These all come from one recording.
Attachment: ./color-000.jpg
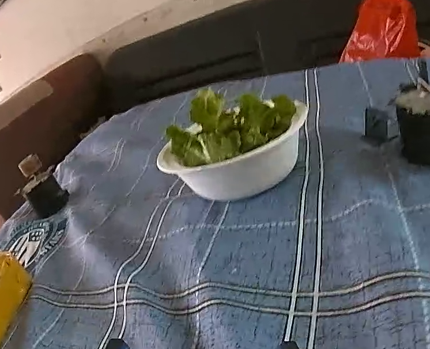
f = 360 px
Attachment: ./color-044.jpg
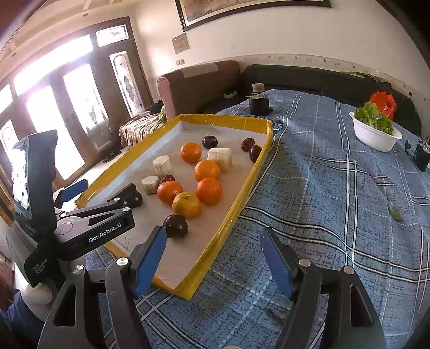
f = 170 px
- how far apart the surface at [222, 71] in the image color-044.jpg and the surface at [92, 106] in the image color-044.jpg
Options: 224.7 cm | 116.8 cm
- 224.7 cm
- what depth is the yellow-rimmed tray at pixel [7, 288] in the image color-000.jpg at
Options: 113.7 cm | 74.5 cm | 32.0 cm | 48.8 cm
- 32.0 cm
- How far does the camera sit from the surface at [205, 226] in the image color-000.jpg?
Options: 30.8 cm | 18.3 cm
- 30.8 cm
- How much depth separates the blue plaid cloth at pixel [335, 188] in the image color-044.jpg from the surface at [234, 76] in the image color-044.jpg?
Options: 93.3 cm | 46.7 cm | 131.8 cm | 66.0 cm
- 131.8 cm
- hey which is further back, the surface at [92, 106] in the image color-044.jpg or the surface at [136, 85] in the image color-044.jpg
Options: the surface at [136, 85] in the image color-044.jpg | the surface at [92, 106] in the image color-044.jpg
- the surface at [136, 85] in the image color-044.jpg
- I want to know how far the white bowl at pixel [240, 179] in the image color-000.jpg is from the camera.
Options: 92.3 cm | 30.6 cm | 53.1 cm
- 30.6 cm
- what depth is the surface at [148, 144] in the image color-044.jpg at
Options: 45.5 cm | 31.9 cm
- 31.9 cm
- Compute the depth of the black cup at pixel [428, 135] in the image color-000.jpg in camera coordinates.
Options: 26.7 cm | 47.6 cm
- 26.7 cm
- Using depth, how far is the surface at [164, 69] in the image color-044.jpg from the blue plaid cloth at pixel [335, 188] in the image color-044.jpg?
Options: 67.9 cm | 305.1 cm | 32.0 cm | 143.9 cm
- 305.1 cm
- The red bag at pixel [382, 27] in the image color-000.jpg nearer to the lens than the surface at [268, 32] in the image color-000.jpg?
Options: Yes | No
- Yes
